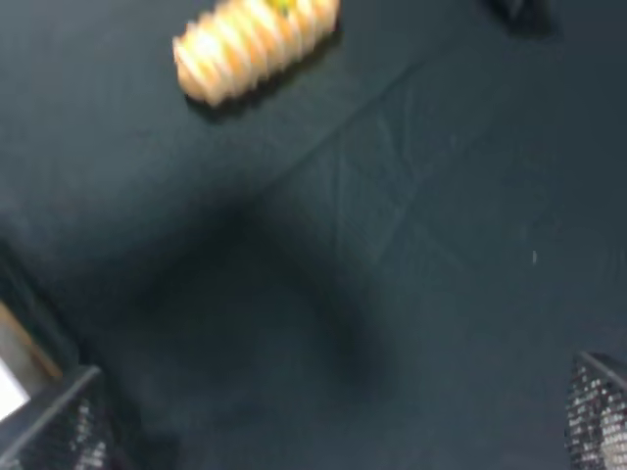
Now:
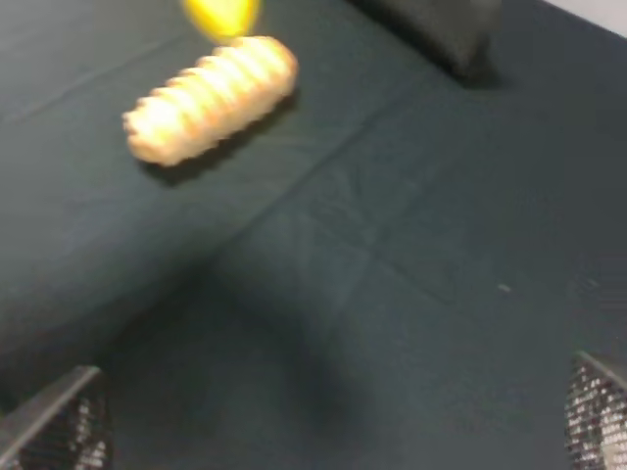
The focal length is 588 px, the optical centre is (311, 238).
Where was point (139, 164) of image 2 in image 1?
[184, 96]
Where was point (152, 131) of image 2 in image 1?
[197, 63]
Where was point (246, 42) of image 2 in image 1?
out of view
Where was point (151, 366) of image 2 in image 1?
[194, 303]
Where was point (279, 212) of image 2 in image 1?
[319, 159]
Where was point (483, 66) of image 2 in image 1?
[537, 11]
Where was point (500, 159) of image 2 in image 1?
[544, 115]
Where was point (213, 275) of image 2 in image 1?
[253, 219]
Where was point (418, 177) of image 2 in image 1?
[460, 130]
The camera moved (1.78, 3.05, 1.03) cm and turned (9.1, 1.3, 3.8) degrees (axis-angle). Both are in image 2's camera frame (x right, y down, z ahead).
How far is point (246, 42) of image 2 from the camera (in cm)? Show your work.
In image 1: out of view, so can't triangulate
Depth ≈ 49.2 cm
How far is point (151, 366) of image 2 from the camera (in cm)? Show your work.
In image 1: (194, 303)
Lens distortion: small
With the camera's turn undone = (194, 303) rotated by (-9.1, -1.3, -3.8) degrees = (184, 409)
Shift in y = 409 - 366 = 43 px
Pixels from centre = 409 - 238 = 171 px
Depth = (focal length × move down - pixels from centre × move ahead) / shift = (588 × 3.05 - 171 × 1.03) / 43 = (1793.4 - 176.13) / 43 = 1617.27 / 43 = 37.6 cm
